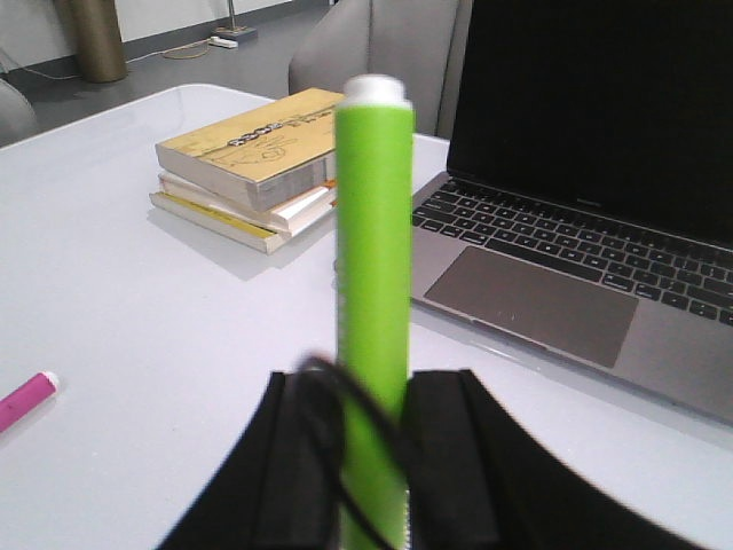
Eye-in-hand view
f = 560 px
Operator: Determine whether the surface at <682, 453> is positioned at a distance of less than 48 cm from the camera. Format: JSON
Robot: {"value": true}
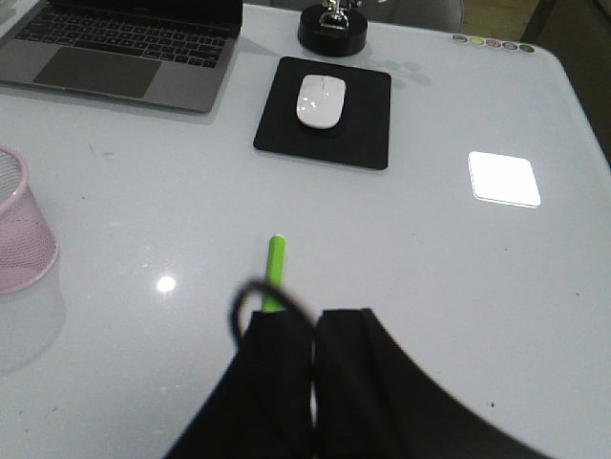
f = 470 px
Operator: Determine whether the surface at <301, 304> is positioned at a distance of less than 60 cm from the camera. Format: JSON
Robot: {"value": true}
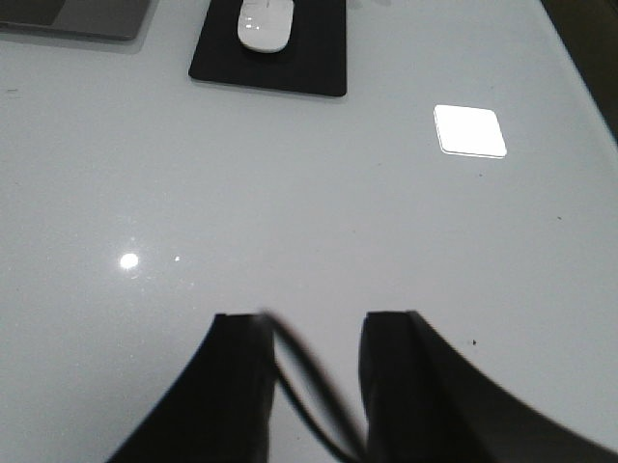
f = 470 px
Operator: Determine whether the surface at <351, 423> is positioned at a distance of less than 50 cm from the camera. Format: JSON
Robot: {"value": true}
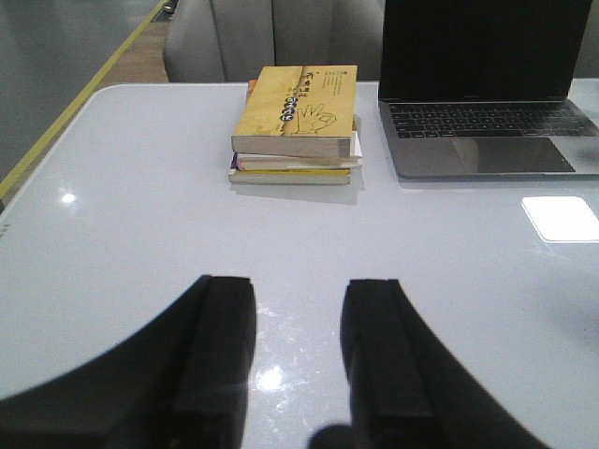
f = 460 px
Operator: Determine whether the surface at <586, 414> is positioned at a distance of less than 57 cm from the camera. Format: JSON
Robot: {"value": true}
